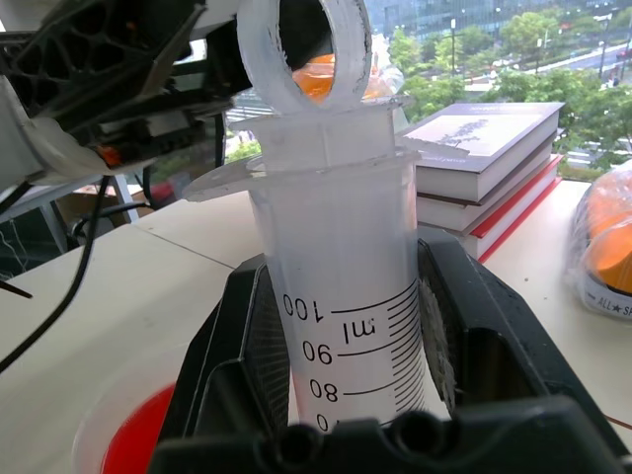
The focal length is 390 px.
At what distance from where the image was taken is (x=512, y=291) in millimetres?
68

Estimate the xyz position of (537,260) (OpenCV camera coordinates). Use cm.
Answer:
(23.1, 2.5, 39.3)

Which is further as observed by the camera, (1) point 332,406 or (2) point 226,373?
(1) point 332,406

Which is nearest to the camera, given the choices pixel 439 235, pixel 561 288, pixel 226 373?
pixel 226 373

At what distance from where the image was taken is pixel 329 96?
0.071 metres

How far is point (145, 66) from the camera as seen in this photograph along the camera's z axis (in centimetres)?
8.5

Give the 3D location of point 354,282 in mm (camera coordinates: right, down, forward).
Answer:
(8, 9, 77)

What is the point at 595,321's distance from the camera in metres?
0.309

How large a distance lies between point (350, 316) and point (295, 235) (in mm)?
20

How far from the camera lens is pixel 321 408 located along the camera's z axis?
0.087 m

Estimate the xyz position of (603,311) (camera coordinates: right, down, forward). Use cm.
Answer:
(23.1, 6.0, 30.3)

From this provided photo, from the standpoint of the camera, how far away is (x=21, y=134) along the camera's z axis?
15.9cm

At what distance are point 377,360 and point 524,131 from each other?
17.13 inches

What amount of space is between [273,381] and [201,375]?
0.047 ft

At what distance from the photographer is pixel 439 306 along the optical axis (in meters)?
0.072

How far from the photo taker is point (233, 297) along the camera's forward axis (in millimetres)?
77

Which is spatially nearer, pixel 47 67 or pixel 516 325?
pixel 516 325

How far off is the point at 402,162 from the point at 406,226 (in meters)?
0.013

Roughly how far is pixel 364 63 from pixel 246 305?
5.1 centimetres

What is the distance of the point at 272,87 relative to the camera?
0.071 meters

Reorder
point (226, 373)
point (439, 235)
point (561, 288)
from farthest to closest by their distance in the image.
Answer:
point (561, 288) → point (439, 235) → point (226, 373)

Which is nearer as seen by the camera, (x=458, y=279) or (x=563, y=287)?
(x=458, y=279)

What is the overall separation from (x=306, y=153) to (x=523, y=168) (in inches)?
16.83
